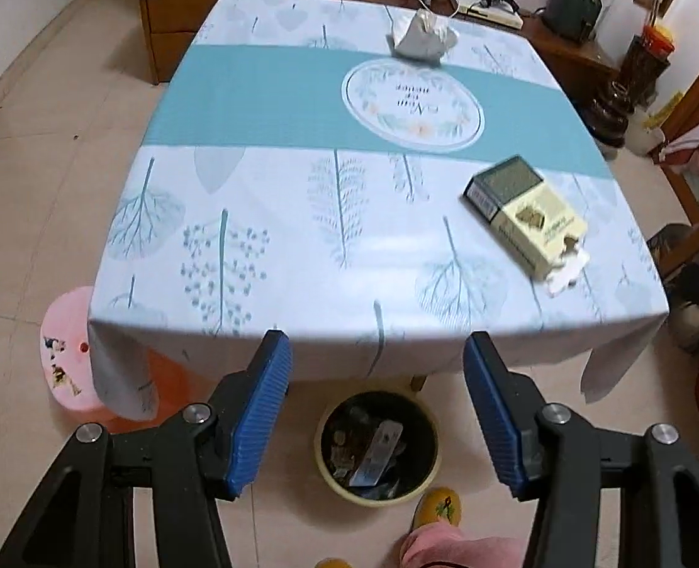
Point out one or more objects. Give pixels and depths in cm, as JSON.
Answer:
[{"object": "crumpled tissue", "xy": [419, 38], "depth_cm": 48.2}, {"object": "trash bin", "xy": [377, 449], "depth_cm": 78.5}, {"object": "cigarette pack", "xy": [525, 212], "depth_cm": 37.7}, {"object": "table", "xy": [240, 192], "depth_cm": 37.2}]

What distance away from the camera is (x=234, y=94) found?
1.431 ft

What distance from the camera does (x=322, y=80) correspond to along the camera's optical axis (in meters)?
0.472

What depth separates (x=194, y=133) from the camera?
15.71 inches

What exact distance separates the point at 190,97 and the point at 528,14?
1.939 m

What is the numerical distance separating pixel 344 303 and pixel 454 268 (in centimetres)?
11.6

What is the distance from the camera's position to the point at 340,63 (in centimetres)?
49.7

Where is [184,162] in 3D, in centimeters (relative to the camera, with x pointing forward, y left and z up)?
(37.9, 18.1, 12.6)

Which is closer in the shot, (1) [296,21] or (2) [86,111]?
(1) [296,21]

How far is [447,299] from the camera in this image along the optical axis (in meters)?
0.355

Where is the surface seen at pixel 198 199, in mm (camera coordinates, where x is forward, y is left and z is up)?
(362, 153, 81)

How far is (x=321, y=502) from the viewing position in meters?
0.836

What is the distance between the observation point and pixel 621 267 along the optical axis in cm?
40.6

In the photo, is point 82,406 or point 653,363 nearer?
point 82,406

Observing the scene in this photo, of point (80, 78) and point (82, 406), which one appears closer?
point (82, 406)

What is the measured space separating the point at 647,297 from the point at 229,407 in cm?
51.2

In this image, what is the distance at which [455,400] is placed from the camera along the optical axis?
98.4 centimetres

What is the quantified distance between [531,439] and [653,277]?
0.501m
